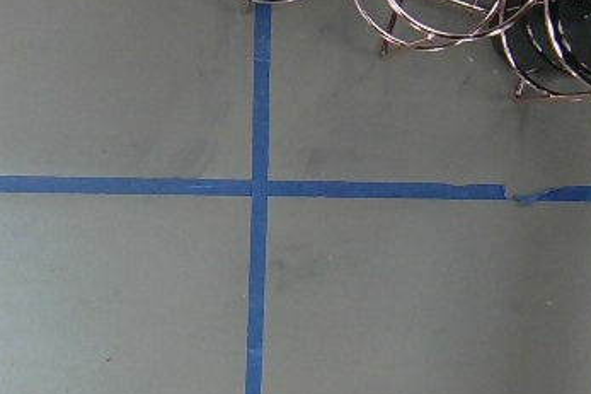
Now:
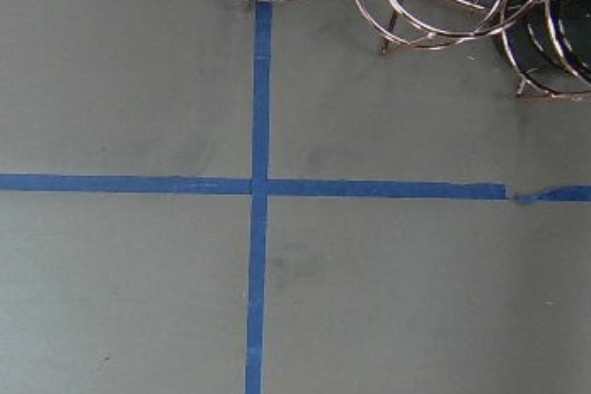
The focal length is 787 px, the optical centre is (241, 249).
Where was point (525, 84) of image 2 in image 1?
[524, 85]
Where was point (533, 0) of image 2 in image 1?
[532, 1]
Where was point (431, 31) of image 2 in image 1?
[431, 32]
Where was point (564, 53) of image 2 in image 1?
[563, 54]
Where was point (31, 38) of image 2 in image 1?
[31, 40]
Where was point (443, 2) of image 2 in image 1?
[442, 3]
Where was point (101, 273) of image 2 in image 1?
[102, 275]
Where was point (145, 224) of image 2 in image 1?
[146, 225]
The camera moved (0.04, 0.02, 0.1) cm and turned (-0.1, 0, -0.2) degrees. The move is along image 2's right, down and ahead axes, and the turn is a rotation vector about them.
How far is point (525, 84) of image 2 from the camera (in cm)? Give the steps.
Same point in image 1: (524, 85)
Lens distortion: small
Corrected for the turn = (524, 85) rotated by (0.1, 0, 0.2) degrees = (525, 85)
Parallax in y = 85 − 84 = 1 px, too small to triangulate
Depth by eye ≈ 47.7 cm
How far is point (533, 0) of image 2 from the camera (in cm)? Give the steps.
Same point in image 1: (532, 1)
Lens distortion: small
Corrected for the turn = (532, 1) rotated by (0.1, 0, 0.2) degrees = (533, 1)
Parallax in y = 1 − 0 = 1 px, too small to triangulate
Depth by eye ≈ 37.2 cm
